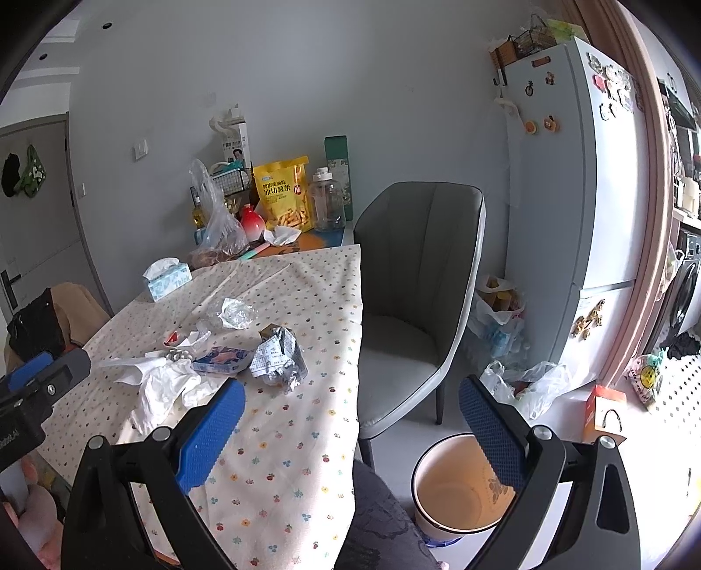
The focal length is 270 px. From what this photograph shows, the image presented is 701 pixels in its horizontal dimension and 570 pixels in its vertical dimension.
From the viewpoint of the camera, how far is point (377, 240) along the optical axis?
884mm

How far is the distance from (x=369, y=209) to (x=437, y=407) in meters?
0.778

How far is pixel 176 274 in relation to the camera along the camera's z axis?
0.646 m

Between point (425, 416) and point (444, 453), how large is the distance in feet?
1.696

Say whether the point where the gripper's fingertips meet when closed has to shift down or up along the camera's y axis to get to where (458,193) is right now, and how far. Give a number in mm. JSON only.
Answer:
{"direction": "up", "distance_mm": 343}

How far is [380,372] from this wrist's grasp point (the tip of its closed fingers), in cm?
61.3

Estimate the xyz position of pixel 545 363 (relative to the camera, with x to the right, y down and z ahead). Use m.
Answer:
(0.733, 0.236, 0.801)

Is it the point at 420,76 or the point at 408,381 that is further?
the point at 420,76

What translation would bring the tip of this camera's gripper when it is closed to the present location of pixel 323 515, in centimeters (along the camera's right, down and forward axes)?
(-2.4, 14.6, 4.5)

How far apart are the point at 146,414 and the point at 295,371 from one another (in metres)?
0.204

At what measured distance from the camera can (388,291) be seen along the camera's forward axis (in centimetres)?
93.5

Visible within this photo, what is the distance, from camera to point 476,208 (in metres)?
0.608

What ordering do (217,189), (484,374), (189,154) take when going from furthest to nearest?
(189,154) → (484,374) → (217,189)

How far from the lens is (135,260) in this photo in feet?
4.156

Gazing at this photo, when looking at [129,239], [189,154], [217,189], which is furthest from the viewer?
[129,239]

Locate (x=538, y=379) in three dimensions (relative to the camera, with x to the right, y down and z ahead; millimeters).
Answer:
(731, 305, 831)

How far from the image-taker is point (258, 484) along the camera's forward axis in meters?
0.195

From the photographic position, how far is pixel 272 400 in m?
0.290

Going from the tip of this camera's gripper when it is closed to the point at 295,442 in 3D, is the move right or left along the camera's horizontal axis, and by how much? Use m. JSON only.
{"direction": "left", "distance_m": 0.056}

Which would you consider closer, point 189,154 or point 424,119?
point 424,119

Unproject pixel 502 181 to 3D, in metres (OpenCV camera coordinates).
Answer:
(0.693, -0.543, 0.998)

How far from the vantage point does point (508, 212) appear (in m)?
1.066

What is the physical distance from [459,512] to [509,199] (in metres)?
1.249

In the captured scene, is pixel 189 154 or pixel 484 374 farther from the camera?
pixel 189 154

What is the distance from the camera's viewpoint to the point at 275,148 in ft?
3.297

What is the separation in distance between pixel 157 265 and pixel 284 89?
2.897 feet

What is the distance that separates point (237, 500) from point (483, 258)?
1314 mm
